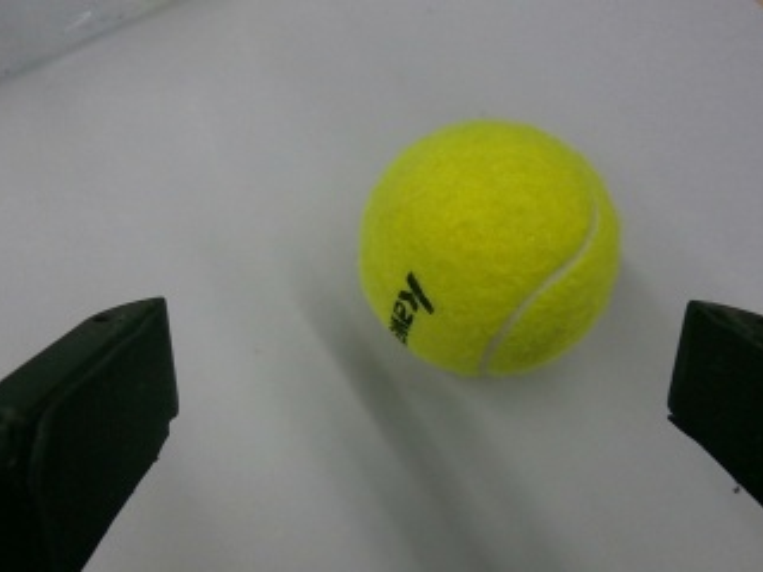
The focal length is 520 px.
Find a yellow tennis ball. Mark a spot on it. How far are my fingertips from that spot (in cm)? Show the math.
Where the fingertips would meet: pixel (419, 315), depth ≈ 11.2 cm
Yellow tennis ball: pixel (489, 249), depth ≈ 10.4 cm
Forward = object depth − fingertip depth = 10.4 − 11.2 = -0.8 cm
Right of the fingertips ≈ 1.4 cm
Down from the fingertips ≈ -1.4 cm
Total distance = √(forward² + right² + down²) = √((-0.8)² + 1.4² + (-1.4)²) = 2.1 cm
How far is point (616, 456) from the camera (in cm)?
15.1
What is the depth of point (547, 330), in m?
0.111
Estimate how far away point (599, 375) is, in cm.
15.8
